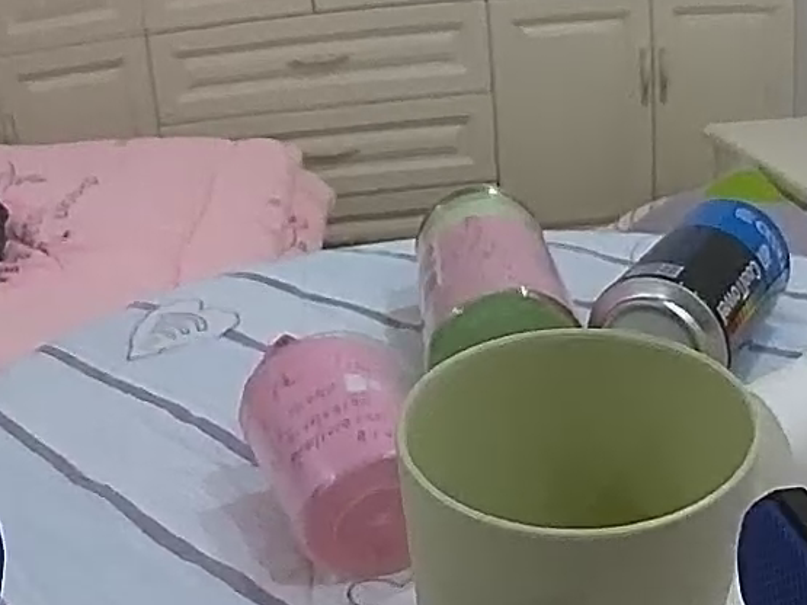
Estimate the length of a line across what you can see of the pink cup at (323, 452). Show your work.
Actual size ~ 8.1 cm
Edge pixels: (323, 336), (324, 569)
Size in the image = sqrt((324 - 323)**2 + (569 - 336)**2) = 233 px
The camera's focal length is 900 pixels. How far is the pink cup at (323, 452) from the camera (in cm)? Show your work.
Distance from the camera = focal length * actual size / size in the image = 900 * 8.1 / 233 = 31.3 cm
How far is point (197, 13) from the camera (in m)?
1.997
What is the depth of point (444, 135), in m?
2.101
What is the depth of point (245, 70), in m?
2.041
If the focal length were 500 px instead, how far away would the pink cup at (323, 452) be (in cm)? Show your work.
Distance from the camera = focal length * actual size / size in the image = 500 * 8.1 / 233 = 17.4 cm
